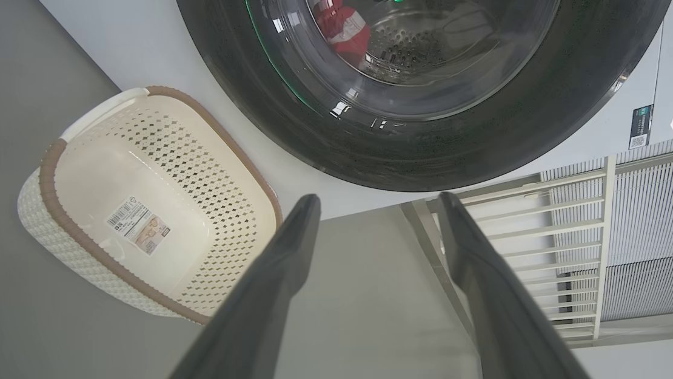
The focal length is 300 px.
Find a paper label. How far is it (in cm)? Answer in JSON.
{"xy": [133, 221], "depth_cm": 44.1}
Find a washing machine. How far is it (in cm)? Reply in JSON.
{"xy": [411, 70], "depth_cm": 44.0}
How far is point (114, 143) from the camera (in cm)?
44.0
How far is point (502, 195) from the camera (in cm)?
179.2
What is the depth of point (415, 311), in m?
1.447
